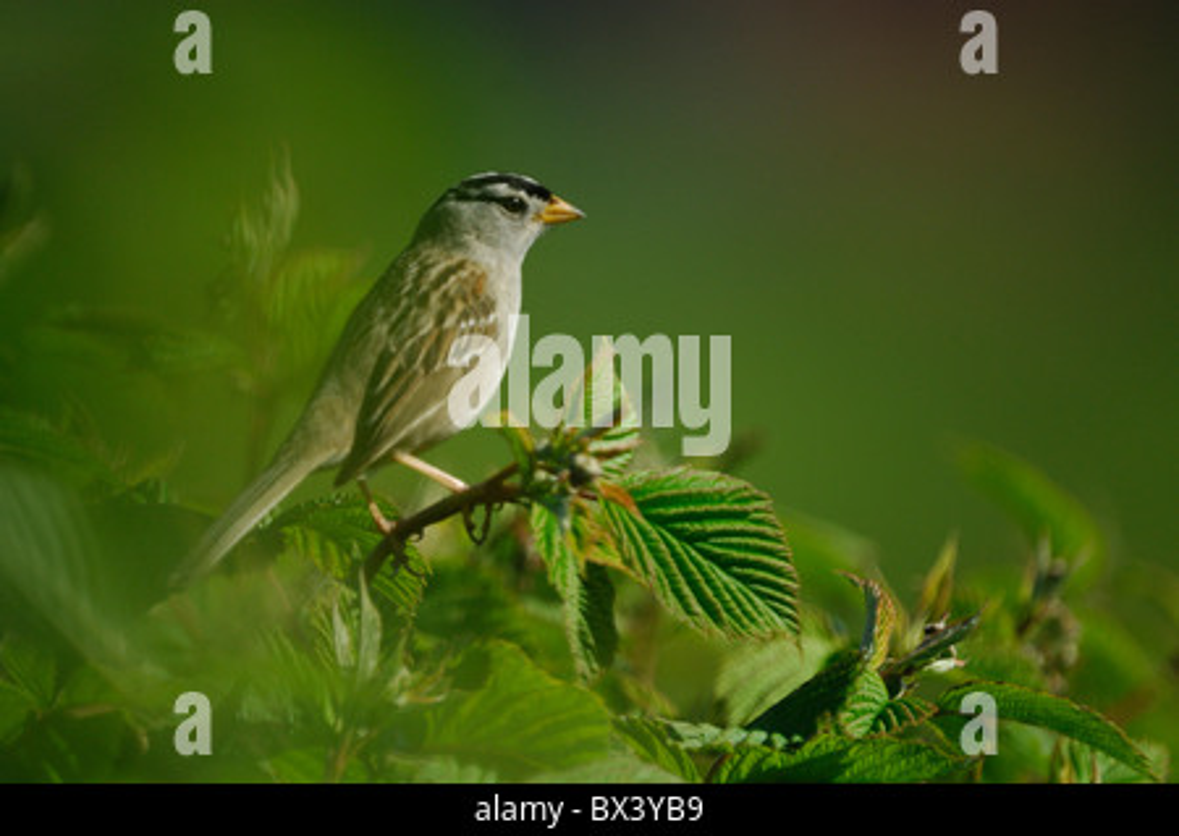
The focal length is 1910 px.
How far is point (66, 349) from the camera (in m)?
0.330
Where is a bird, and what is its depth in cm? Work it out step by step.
Location: (407, 352)
Opposite edges: (187, 583), (543, 190)
Span in pixels = sqrt((543 - 187)^2 + (583 - 190)^2) = 530 px
Physical span ≈ 14.5 cm
Distance = focal length * physical span / span in pixels = 1910 * 14.5 / 530 = 52.3 cm
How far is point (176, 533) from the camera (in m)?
0.300
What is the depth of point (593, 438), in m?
0.297
